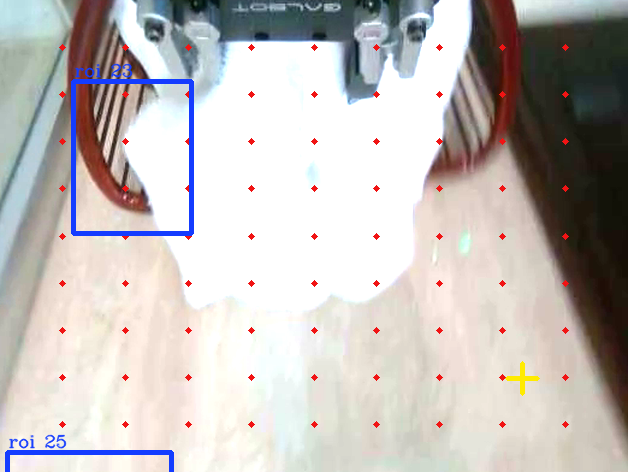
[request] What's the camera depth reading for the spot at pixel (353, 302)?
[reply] The camera is 0.391 meters from the spot at pixel (353, 302).
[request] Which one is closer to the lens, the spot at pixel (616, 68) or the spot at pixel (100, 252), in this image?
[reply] The spot at pixel (100, 252) is the nearer one.
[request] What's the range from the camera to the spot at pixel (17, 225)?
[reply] It's roughly 0.367 meters from the lens.
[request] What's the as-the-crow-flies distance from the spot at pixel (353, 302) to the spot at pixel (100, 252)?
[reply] They're about 0.268 meters apart.
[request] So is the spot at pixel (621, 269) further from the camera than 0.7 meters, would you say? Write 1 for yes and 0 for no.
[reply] 0
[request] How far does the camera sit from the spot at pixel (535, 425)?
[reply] I'd say 0.336 meters.
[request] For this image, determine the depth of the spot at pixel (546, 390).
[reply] Roughly 0.348 meters from the viewpoint.
